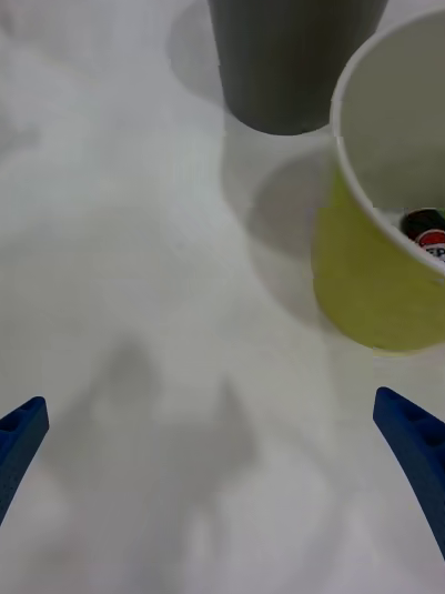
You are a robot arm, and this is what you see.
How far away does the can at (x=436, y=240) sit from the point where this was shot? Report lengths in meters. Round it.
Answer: 0.41 meters
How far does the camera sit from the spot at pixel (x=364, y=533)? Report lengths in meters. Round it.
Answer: 0.38 meters
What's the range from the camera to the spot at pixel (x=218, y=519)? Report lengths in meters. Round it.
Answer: 0.38 meters
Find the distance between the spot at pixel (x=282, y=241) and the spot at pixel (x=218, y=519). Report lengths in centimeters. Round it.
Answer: 27 centimeters
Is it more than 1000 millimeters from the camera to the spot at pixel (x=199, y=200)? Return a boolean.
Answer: false
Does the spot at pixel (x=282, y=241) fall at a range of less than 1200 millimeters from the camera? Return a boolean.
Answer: true
